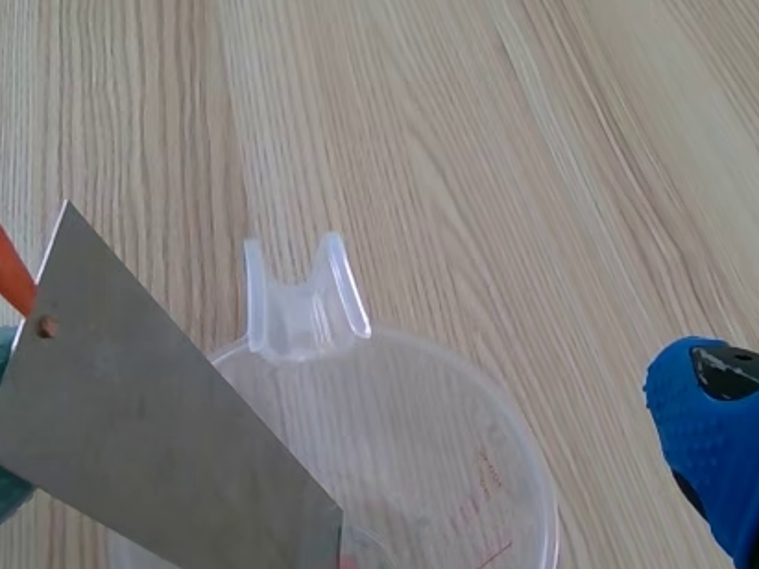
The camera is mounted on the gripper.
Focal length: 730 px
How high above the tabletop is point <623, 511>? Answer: 0.000 metres
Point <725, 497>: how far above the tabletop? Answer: 0.159 metres
